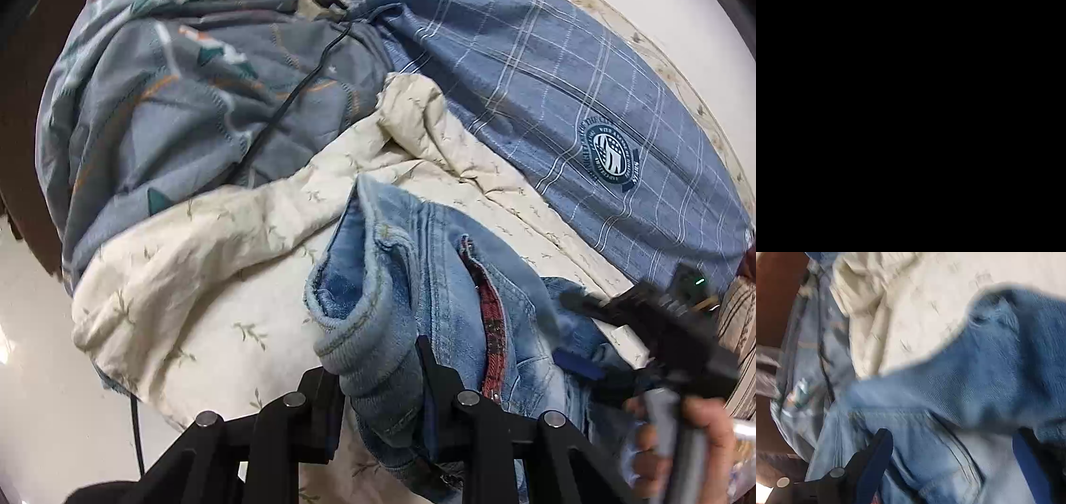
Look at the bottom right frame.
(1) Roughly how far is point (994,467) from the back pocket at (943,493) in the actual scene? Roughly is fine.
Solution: The distance is about 4 centimetres.
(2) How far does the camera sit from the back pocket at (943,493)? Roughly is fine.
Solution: 12 centimetres.
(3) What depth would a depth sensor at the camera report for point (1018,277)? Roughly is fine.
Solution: Roughly 12 centimetres from the viewpoint.
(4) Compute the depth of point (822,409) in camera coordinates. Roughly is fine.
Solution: Maybe 35 centimetres.
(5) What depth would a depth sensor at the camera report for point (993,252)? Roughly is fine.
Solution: About 14 centimetres.
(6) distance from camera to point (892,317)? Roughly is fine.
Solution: About 29 centimetres.
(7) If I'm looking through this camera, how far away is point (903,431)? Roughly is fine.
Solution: Point (903,431) sits about 14 centimetres away.
